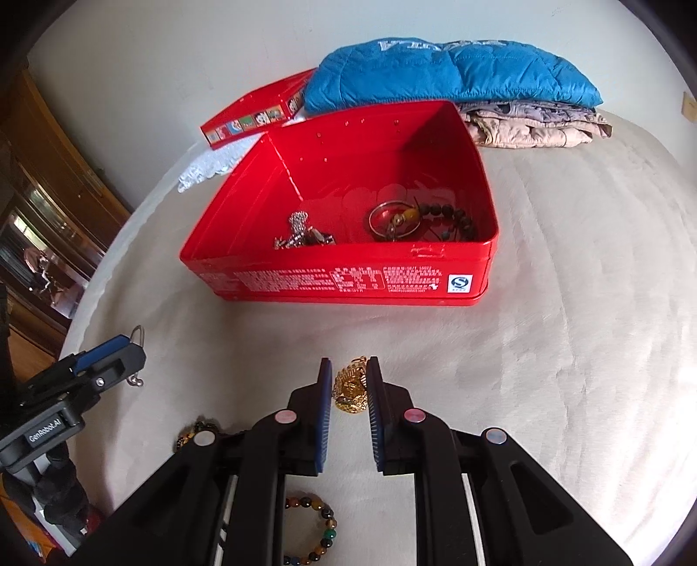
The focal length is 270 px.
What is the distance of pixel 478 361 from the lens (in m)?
0.160

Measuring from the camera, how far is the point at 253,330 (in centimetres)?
22.3

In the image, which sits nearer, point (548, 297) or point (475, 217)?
point (548, 297)

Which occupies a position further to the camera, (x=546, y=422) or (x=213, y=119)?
(x=213, y=119)

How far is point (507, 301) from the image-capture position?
0.569ft

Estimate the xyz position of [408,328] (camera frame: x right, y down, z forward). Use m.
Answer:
(0.043, 0.022, 0.187)

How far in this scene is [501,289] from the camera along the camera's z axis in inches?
7.07

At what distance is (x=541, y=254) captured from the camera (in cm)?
18.2

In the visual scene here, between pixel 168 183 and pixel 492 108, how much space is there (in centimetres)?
76.2

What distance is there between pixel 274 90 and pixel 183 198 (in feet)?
1.305

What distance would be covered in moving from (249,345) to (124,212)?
151.8cm

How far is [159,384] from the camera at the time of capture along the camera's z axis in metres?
0.222

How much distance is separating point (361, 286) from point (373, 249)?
4.2cm

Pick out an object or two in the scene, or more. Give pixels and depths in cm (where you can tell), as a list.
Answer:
- wooden cabinet [52,209]
- silver chain [299,228]
- multicoloured bead bracelet [314,531]
- ring-shaped bangle [394,220]
- folded blue jacket [453,74]
- open red tin [349,283]: 18.4 cm

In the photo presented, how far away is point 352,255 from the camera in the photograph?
156mm

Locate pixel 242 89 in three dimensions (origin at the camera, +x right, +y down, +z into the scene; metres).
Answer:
(-0.306, -0.601, 0.556)

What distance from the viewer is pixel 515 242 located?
0.639 ft

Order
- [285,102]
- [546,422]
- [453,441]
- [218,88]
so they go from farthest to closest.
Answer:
[218,88], [285,102], [546,422], [453,441]
